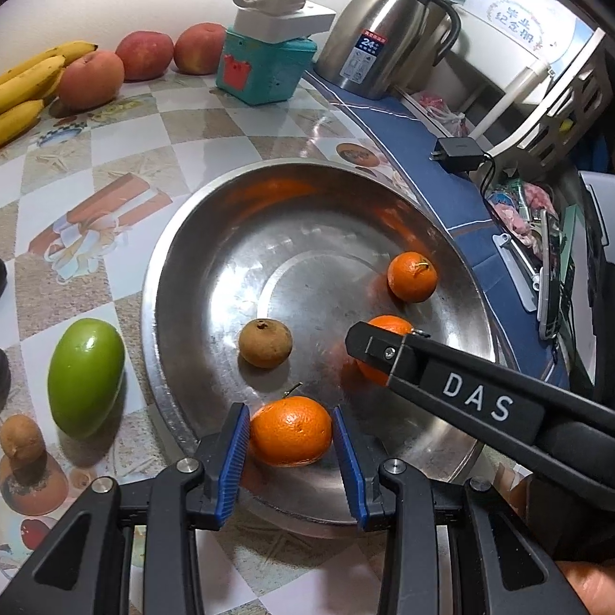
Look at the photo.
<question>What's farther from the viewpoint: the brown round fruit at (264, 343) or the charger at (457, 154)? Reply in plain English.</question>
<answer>Of the brown round fruit at (264, 343) and the charger at (457, 154), the one sitting further away is the charger.</answer>
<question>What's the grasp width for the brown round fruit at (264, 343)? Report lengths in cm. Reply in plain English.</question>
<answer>The width across the brown round fruit at (264, 343) works out to 2.7 centimeters.</answer>
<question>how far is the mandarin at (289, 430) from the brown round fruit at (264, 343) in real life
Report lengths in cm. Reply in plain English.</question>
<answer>The brown round fruit at (264, 343) and the mandarin at (289, 430) are 4.6 centimeters apart.</answer>
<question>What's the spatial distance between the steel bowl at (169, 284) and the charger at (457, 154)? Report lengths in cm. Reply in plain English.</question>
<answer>Going straight from the steel bowl at (169, 284) to the charger at (457, 154) covers 40.1 centimeters.</answer>
